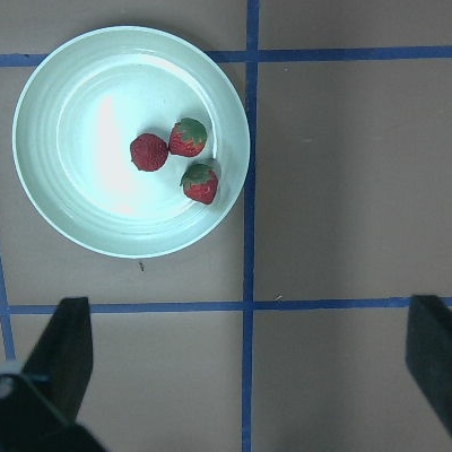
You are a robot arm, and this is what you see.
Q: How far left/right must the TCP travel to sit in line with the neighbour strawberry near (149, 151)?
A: 6.7 centimeters left.
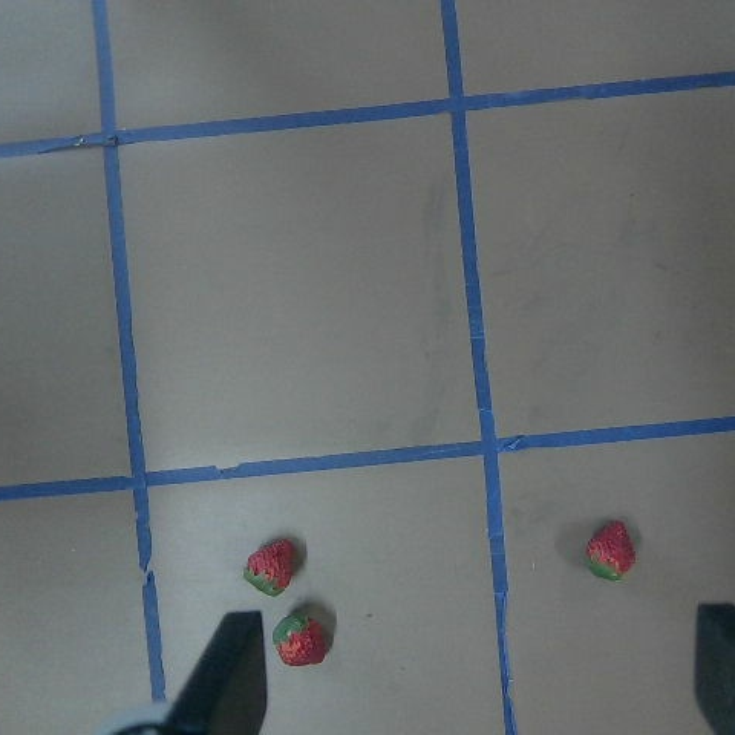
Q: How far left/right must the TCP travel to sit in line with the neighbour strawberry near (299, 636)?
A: 9.5 centimeters left.
